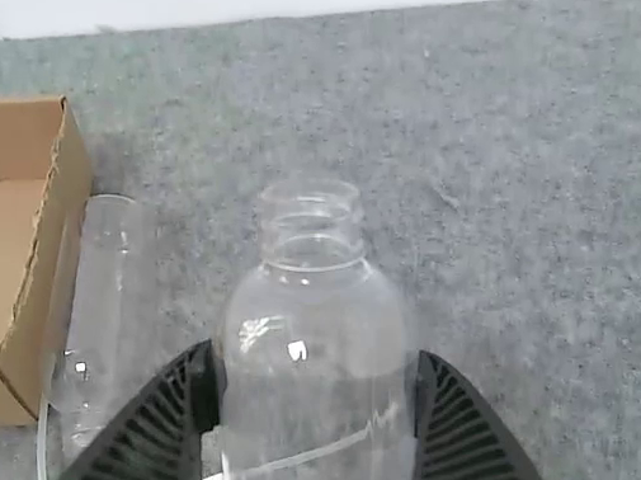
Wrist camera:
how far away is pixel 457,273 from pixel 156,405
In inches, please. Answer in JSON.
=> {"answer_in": 7.8}
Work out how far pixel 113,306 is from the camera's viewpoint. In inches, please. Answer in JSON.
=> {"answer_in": 10.5}
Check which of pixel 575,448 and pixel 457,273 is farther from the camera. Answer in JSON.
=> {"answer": "pixel 457,273"}
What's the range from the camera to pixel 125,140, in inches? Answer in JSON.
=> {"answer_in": 13.6}
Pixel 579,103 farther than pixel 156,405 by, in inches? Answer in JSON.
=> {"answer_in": 9.9}
